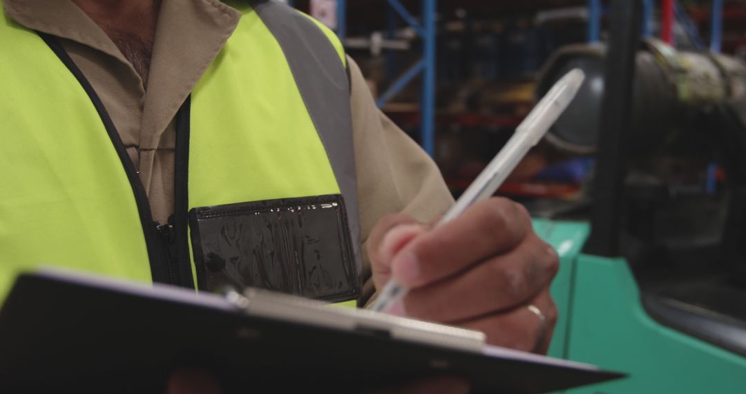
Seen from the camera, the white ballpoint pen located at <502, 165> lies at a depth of 0.396 meters.
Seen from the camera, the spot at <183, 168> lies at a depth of 0.528 meters.
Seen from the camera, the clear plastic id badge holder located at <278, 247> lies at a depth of 0.553 meters.
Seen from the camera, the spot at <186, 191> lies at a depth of 0.525 meters.
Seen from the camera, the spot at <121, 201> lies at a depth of 0.502 meters.
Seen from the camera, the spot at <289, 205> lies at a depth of 0.560 meters.
